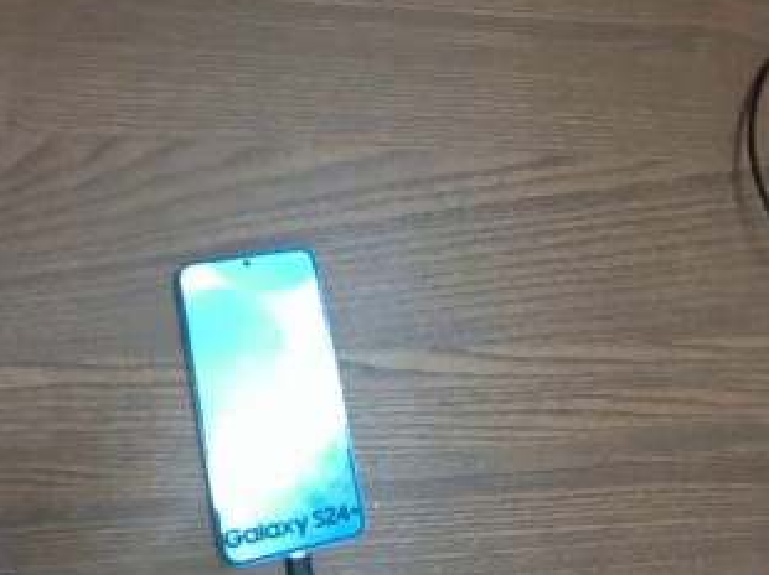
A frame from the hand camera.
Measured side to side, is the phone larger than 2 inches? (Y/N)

Y

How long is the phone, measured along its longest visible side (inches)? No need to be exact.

6

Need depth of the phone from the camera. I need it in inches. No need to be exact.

17

